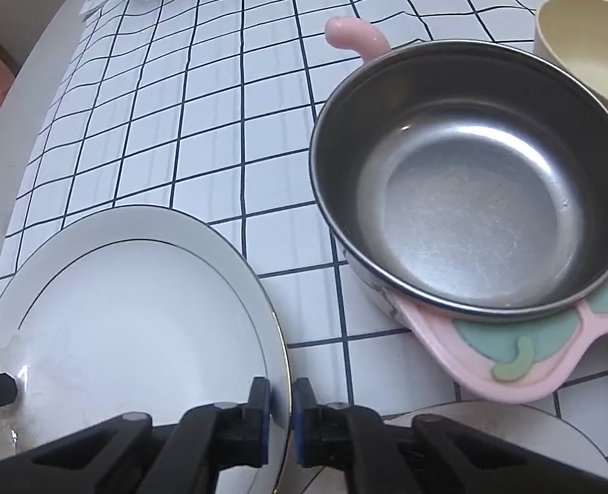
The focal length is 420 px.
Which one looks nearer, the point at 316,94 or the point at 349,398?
the point at 349,398

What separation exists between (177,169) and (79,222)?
0.081m

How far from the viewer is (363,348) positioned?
182 millimetres

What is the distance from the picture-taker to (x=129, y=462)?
6.8 centimetres

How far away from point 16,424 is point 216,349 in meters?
0.131

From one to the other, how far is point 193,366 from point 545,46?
0.230 m

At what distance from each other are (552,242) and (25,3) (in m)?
1.141

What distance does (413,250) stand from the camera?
16.3 cm

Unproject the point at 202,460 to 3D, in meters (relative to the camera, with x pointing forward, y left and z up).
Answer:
(0.068, 0.018, -0.039)

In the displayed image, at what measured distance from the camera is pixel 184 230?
0.592 ft

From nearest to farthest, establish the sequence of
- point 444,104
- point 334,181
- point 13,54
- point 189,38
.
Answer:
point 334,181, point 444,104, point 189,38, point 13,54

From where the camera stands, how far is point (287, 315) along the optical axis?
0.647 ft

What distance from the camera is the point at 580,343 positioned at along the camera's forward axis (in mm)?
102

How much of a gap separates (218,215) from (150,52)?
0.702 ft

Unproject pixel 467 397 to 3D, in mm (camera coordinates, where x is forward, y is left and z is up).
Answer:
(161, -71, -63)

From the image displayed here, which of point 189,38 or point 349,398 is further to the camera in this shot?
point 189,38

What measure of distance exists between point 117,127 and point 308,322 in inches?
8.81

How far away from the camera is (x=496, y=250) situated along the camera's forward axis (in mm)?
156

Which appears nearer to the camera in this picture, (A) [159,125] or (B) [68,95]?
(A) [159,125]

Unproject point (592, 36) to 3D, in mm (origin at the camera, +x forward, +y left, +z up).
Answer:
(196, -186, 141)

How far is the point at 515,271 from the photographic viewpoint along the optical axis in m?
0.149

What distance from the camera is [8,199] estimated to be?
305 mm

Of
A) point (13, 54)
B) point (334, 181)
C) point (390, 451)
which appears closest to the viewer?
point (390, 451)
